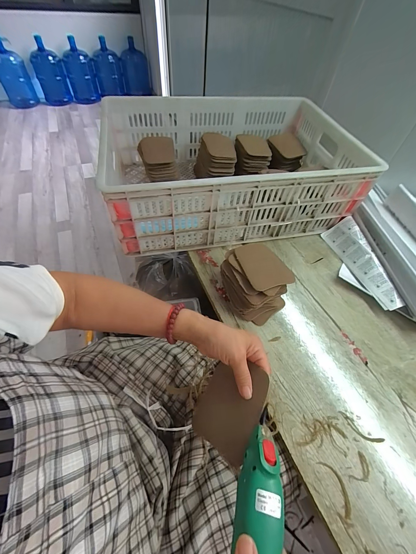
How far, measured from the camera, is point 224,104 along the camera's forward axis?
706mm

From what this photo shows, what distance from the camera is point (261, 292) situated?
420mm

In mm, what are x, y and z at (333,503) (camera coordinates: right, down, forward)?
(173, 312, 325)

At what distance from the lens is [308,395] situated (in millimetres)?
405

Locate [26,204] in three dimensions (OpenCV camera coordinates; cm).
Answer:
(-124.1, -50.0, 161.9)

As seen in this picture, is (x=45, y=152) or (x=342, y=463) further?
(x=45, y=152)

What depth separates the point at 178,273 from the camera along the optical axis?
2.977 ft

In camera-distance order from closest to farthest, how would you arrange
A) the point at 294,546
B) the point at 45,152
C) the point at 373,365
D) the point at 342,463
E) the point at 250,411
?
the point at 250,411
the point at 342,463
the point at 373,365
the point at 294,546
the point at 45,152

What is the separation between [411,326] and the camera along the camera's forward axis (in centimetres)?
50.3

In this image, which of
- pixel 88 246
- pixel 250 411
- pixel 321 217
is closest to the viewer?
pixel 250 411

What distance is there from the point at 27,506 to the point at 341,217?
2.387 feet

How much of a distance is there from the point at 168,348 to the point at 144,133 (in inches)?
25.49

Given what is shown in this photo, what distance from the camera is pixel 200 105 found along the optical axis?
2.260ft

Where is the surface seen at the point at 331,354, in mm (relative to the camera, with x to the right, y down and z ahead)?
(235, 149, 451)

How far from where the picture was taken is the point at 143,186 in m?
0.413

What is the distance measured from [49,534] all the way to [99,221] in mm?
1576

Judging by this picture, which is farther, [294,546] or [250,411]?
[294,546]

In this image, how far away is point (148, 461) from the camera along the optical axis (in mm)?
303

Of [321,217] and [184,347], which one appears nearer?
[184,347]

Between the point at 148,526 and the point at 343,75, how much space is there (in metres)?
1.155

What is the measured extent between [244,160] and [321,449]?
71.5 centimetres

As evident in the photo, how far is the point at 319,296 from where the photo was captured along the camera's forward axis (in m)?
0.531

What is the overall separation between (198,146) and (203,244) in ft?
1.352
